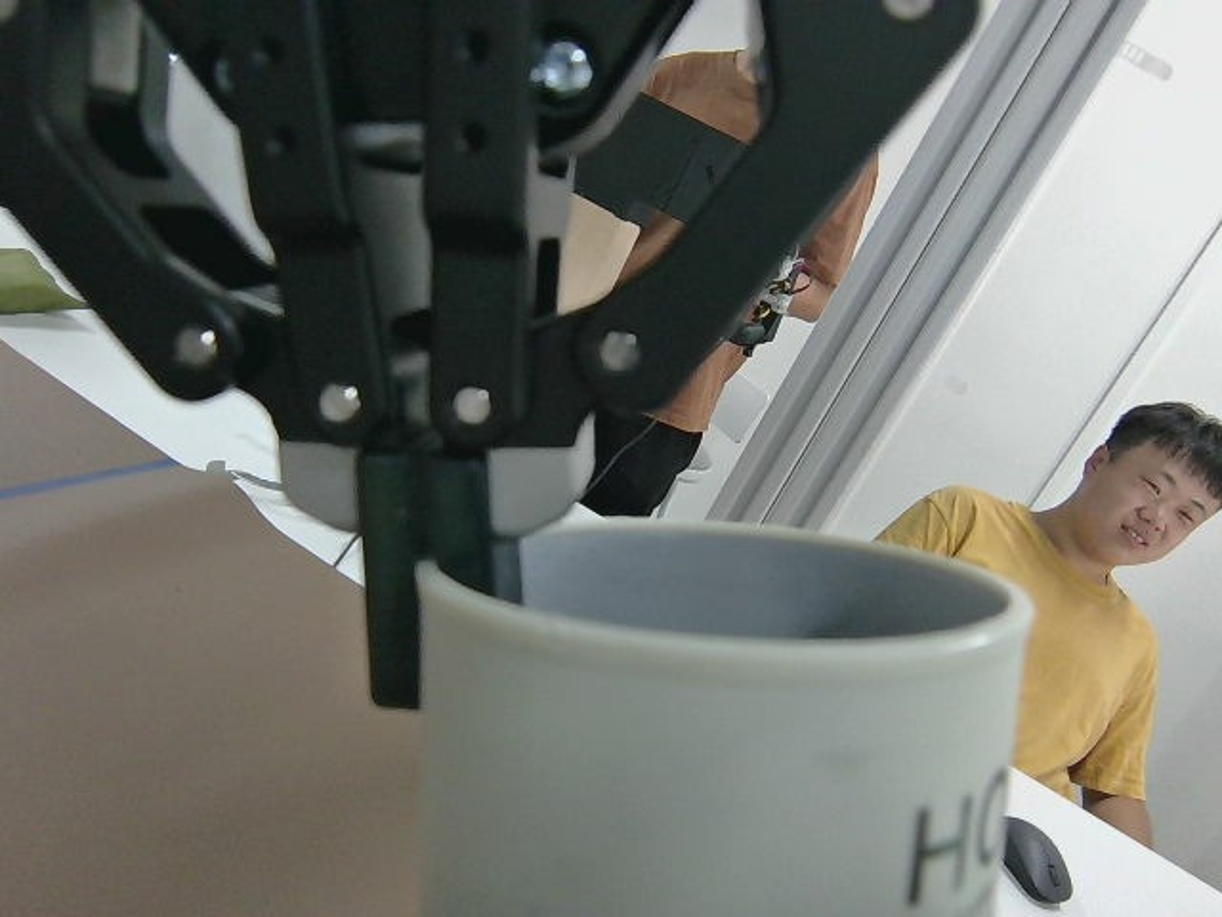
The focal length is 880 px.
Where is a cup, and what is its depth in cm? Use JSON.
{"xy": [718, 717], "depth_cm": 8.4}
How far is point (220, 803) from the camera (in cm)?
40.8
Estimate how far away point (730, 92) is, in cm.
158.1
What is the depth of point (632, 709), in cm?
8.5
